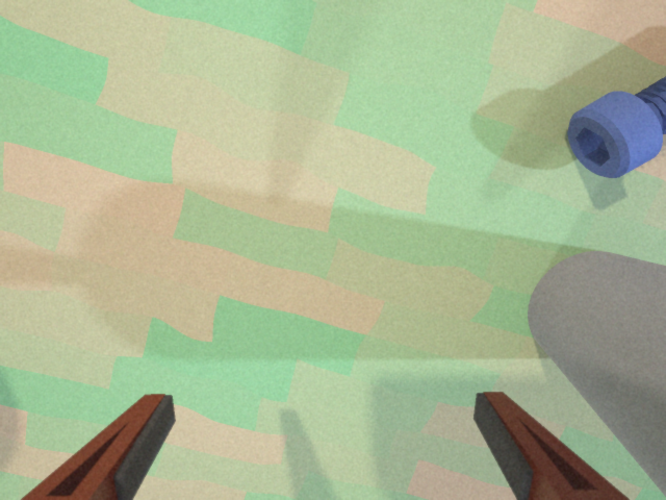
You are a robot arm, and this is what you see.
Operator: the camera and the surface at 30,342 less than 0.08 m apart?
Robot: No
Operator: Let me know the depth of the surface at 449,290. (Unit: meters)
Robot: 0.15 m
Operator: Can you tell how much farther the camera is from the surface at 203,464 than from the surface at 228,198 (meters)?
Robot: 0.03 m
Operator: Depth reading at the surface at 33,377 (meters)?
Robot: 0.15 m
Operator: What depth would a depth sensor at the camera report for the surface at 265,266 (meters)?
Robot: 0.14 m
